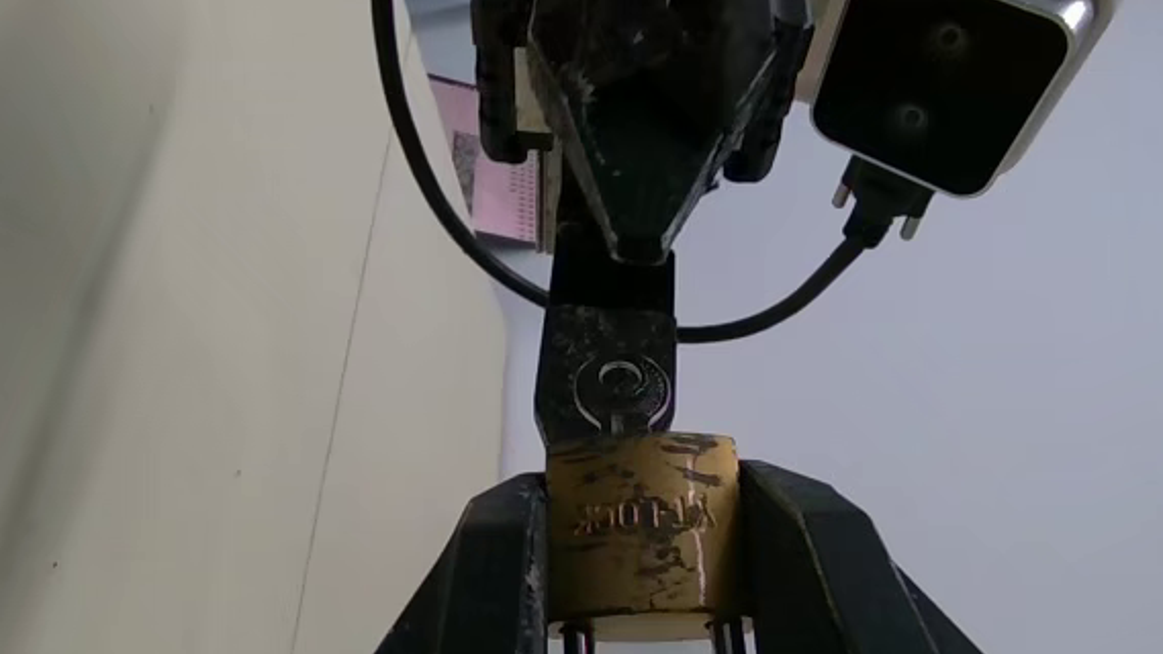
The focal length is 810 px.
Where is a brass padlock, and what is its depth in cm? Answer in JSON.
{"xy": [642, 528], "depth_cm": 9.1}
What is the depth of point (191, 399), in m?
0.298
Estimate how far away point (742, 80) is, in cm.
9.7
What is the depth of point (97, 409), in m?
0.248
